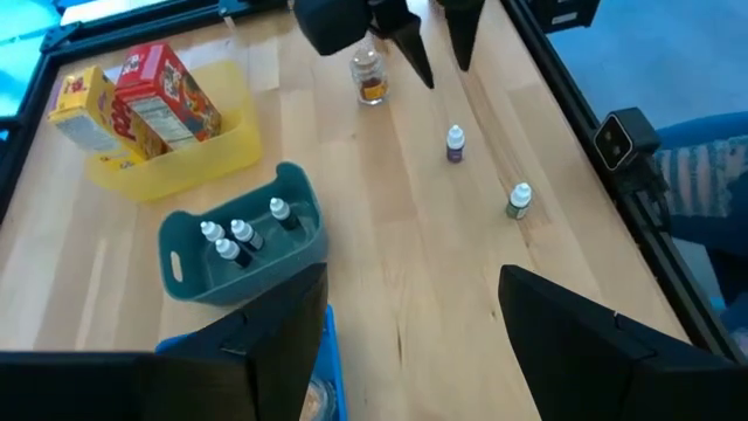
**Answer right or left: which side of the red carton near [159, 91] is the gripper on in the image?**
right

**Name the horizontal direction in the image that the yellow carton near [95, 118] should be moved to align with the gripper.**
right

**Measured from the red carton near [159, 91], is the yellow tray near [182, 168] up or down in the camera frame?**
down

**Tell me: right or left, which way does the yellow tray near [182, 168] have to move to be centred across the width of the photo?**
right

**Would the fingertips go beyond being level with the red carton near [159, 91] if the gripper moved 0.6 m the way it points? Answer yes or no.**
yes

